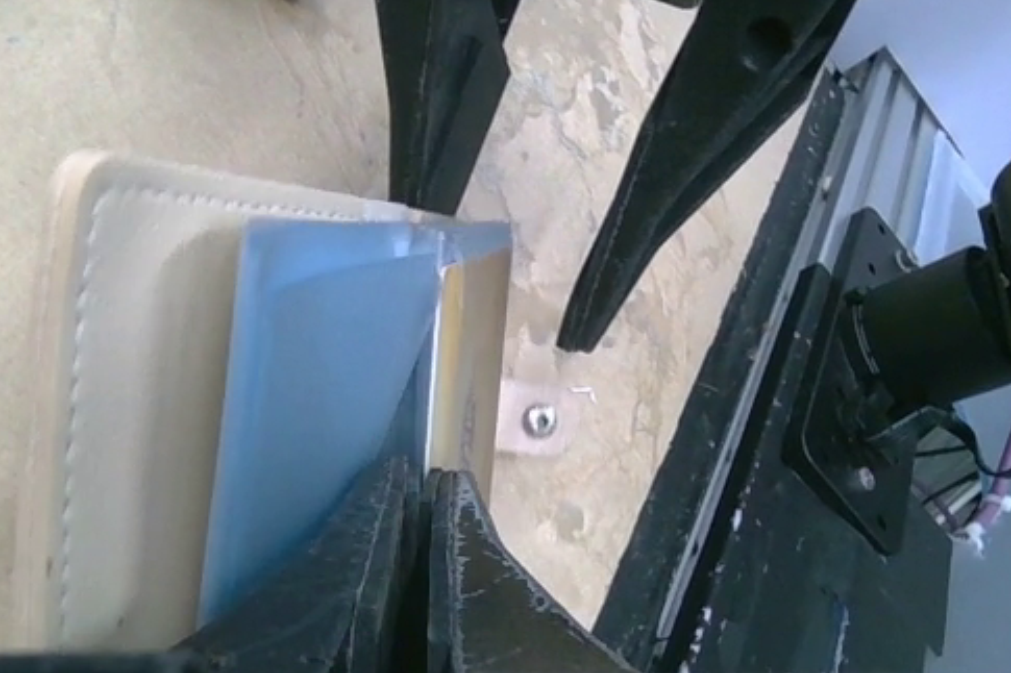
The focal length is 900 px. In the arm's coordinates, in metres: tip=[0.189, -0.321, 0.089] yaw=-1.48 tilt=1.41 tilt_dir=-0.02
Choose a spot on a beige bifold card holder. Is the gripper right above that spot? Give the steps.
Beige bifold card holder: pixel (203, 263)
Going straight down, the gripper lands at: (233, 586)
Error right in the picture ≈ -0.053 m
Error up in the picture ≈ 0.002 m
Picture right, in the arm's axes = (cos(yaw), sin(yaw)) = (cos(-1.48), sin(-1.48)) = (0.091, -0.996)
Picture up, in the arm's axes = (-sin(yaw), cos(yaw)) = (0.996, 0.091)
Move = error right * picture right + error up * picture up = -0.053 * (0.091, -0.996) + 0.002 * (0.996, 0.091) = (-0.003, 0.053) m
Target = tip + move = (0.189, -0.321) + (-0.003, 0.053) = (0.186, -0.268) m
Distance to move = sqrt((-0.003)^2 + 0.053^2) = 0.053 m
Lined up (within 0.02 m)? 0.053 >= 0.02, so no
